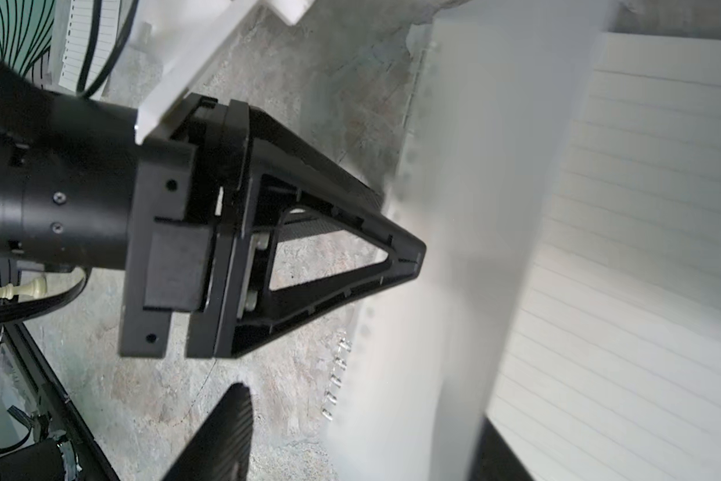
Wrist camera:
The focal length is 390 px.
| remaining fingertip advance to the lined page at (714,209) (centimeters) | 5.3 |
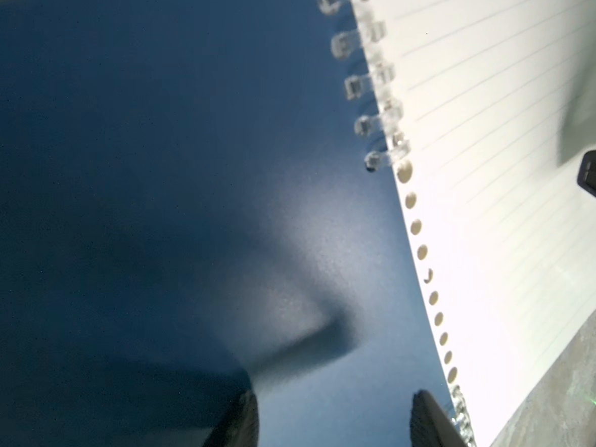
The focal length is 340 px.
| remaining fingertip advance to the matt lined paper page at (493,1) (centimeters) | 7.0 |
